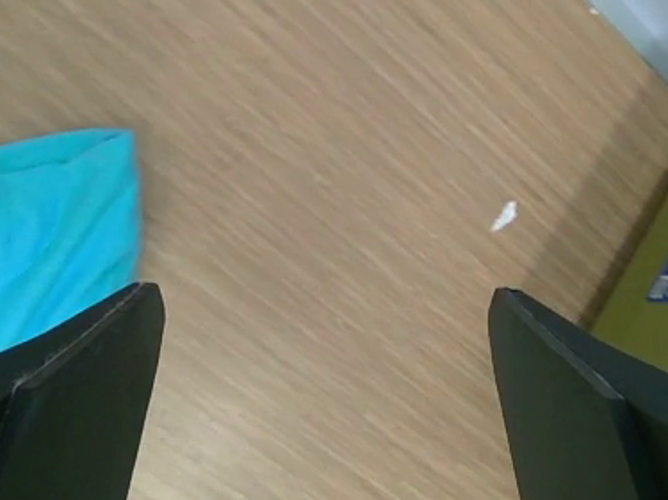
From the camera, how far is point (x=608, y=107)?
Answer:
The camera is 55.7 cm from point (x=608, y=107).
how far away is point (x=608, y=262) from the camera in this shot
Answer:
The depth is 55.5 cm.
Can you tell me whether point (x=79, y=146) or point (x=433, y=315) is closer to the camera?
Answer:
Should be point (x=79, y=146).
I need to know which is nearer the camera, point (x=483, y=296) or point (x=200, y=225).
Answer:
Point (x=200, y=225).
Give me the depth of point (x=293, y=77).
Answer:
Close to 46.6 cm.
